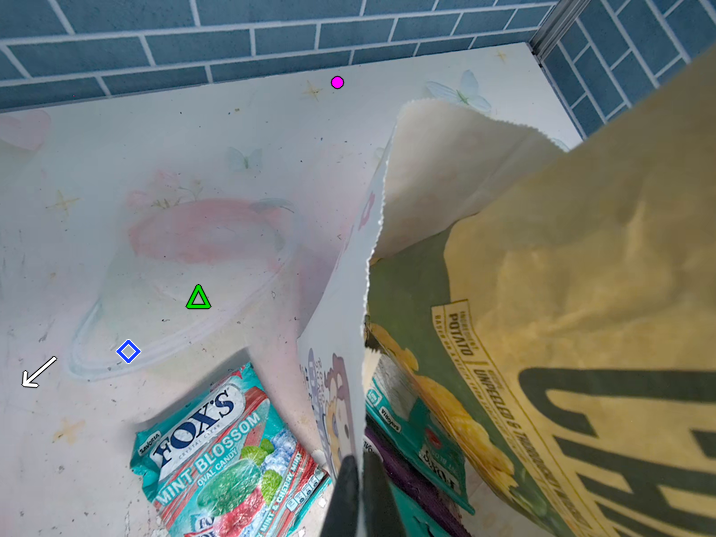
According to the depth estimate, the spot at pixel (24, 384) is 27.1 centimeters from the camera.
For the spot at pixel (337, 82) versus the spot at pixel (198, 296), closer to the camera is the spot at pixel (198, 296).
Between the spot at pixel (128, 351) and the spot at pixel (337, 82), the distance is 43.0 centimeters.
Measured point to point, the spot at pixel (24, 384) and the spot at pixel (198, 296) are 16.1 centimeters apart.
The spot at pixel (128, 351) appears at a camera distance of 29.9 centimeters.
